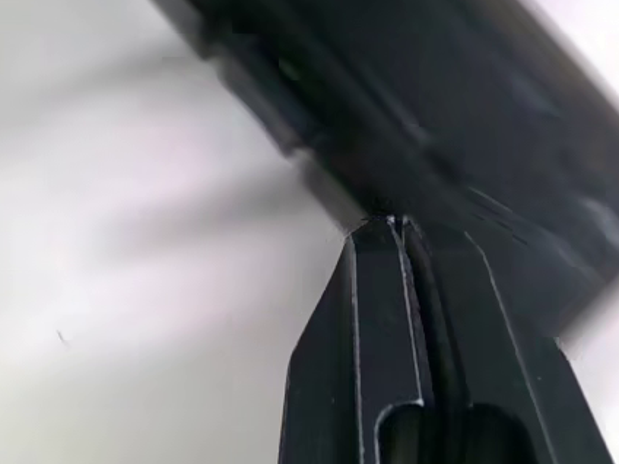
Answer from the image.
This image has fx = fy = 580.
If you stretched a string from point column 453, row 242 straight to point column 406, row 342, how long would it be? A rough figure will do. Between point column 453, row 242 and point column 406, row 342, the distance is 0.02 m.
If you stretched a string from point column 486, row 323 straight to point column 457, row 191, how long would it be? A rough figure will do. Between point column 486, row 323 and point column 457, row 191, the distance is 0.05 m.
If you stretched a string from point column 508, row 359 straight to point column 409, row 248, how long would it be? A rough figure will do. Between point column 508, row 359 and point column 409, row 248, the distance is 0.02 m.
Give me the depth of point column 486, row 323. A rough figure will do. From where the picture was taken, point column 486, row 323 is about 0.06 m away.
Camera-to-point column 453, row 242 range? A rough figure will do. From where the picture was taken, point column 453, row 242 is about 0.08 m away.
